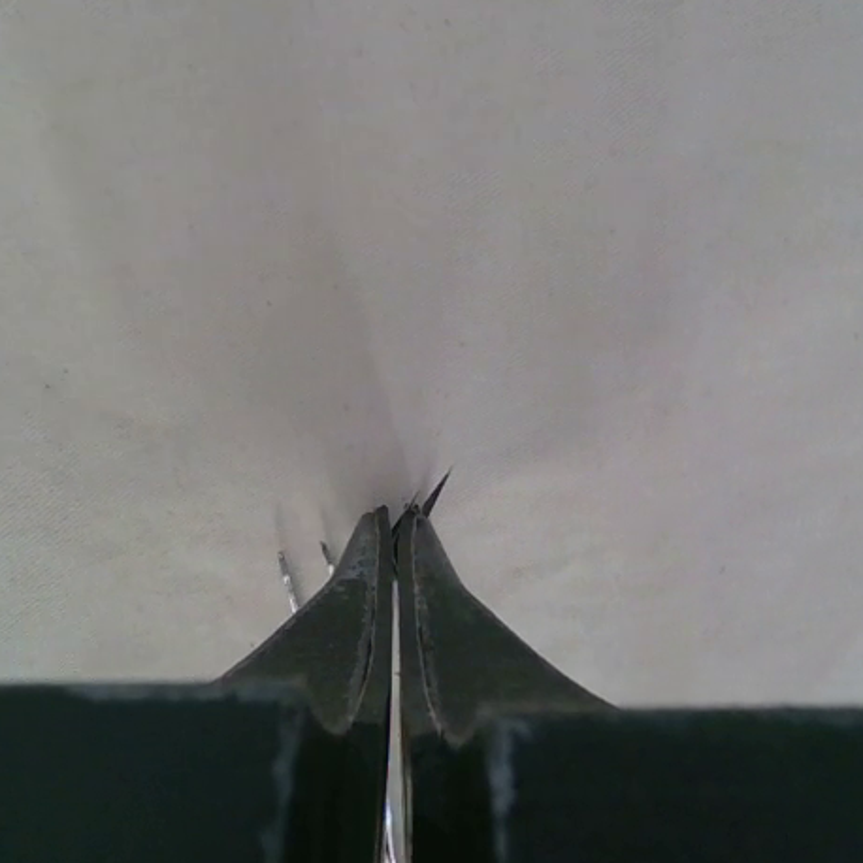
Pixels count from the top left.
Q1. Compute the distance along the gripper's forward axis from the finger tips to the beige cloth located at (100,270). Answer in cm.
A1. 1.9 centimeters

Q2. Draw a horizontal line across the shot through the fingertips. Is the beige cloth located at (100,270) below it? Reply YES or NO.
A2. NO

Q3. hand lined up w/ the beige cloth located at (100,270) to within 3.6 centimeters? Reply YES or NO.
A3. NO

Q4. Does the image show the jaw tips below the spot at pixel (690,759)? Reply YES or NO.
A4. NO

